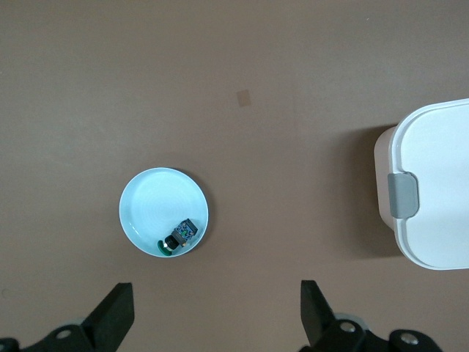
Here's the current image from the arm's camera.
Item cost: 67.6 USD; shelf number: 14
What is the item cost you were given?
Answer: The item cost is 67.6 USD.
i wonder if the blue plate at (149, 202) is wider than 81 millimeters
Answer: Yep
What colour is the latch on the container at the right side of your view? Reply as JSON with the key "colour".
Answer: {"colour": "grey"}
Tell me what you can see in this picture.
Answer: Two dark gripper fingers reach in from the bottom edge over a brownish surface holding a light blue plate with a small dark patterned object on it, and a white lidded container is partly visible on the right.
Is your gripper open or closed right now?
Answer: The gripper is open, with its two fingers wide apart.
